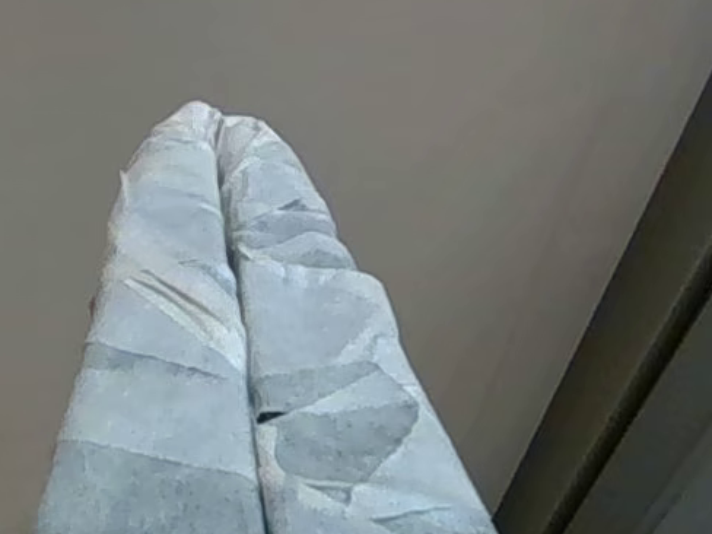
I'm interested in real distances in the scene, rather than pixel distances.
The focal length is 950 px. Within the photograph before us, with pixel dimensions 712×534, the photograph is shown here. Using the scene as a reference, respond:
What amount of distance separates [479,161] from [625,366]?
0.844ft

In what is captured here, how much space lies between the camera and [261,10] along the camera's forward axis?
0.323 m

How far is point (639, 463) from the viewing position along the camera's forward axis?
705 mm

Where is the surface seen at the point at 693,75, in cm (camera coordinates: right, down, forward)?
(16.0, -9.5, 50.4)

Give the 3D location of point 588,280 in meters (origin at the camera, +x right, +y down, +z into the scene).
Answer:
(0.135, 0.007, 0.622)

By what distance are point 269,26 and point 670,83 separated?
245 mm

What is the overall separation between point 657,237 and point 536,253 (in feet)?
0.280

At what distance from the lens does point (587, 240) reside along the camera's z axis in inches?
22.75

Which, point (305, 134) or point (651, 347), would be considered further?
point (651, 347)

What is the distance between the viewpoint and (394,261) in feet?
1.589

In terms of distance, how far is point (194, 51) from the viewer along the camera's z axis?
0.320 meters

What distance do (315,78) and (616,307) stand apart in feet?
1.146

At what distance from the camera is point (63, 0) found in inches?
10.95

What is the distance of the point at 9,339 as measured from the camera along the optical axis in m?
0.375

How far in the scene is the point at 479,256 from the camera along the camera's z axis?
52.5 centimetres

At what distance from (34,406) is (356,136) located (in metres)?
0.187

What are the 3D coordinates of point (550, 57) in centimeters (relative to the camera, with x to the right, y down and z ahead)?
(8.0, -9.0, 42.7)

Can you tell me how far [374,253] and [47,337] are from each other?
16.3 centimetres

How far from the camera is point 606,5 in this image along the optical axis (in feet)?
1.376
